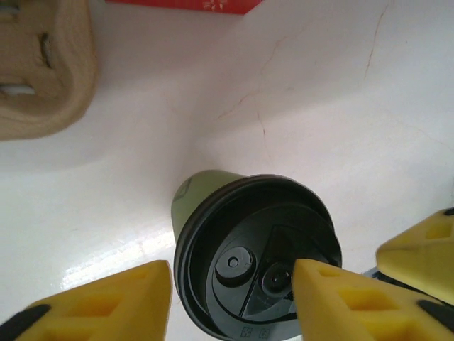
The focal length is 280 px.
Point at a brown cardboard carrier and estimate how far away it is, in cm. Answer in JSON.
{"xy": [42, 72], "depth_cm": 18.2}
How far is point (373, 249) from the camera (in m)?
0.322
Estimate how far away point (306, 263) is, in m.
0.085
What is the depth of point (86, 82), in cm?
15.5
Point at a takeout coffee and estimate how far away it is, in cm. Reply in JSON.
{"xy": [256, 256], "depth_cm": 12.6}
